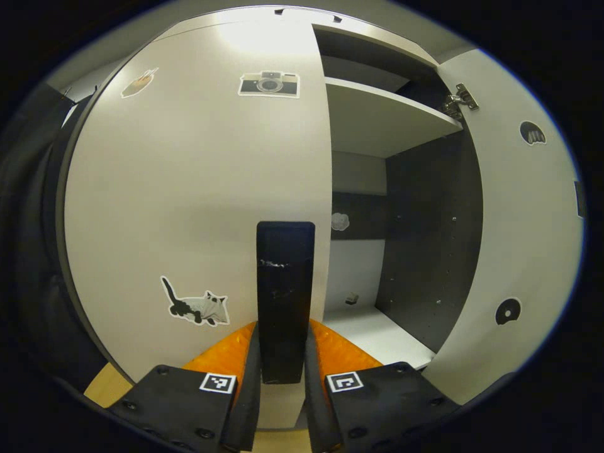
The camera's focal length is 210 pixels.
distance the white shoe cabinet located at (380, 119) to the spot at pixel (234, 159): 25.8 cm
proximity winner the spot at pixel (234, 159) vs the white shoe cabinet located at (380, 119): the spot at pixel (234, 159)
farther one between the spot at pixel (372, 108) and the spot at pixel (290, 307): the spot at pixel (372, 108)
